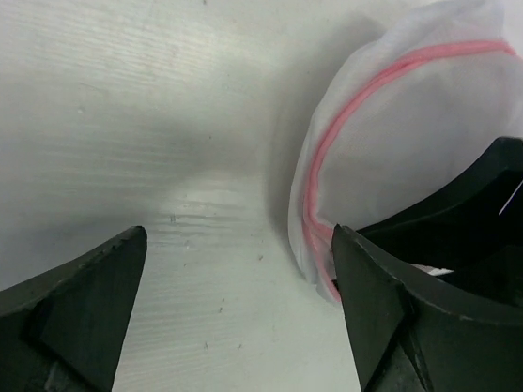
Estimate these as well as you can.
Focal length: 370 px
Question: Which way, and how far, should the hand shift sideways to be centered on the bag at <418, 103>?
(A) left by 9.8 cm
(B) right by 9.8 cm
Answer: (B) right by 9.8 cm

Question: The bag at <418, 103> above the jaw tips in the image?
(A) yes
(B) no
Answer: (A) yes

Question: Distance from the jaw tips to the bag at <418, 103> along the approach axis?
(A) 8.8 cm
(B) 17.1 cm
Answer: (A) 8.8 cm

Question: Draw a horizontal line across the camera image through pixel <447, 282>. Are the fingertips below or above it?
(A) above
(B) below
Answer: (A) above

